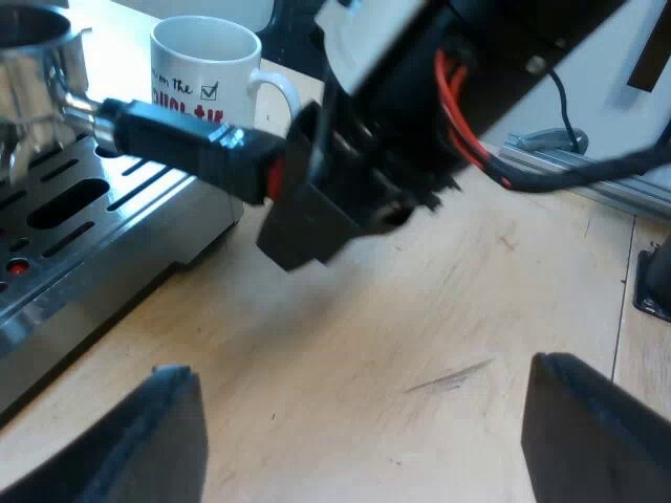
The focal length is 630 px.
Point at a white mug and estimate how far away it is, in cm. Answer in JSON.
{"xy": [204, 68], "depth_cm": 45.3}
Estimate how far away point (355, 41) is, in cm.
21.1
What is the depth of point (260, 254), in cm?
44.9
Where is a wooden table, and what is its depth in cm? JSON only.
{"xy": [440, 335], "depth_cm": 42.1}
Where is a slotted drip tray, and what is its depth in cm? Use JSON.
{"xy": [84, 225], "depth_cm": 35.5}
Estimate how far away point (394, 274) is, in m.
0.461
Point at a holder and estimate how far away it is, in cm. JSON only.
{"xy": [42, 73], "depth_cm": 28.6}
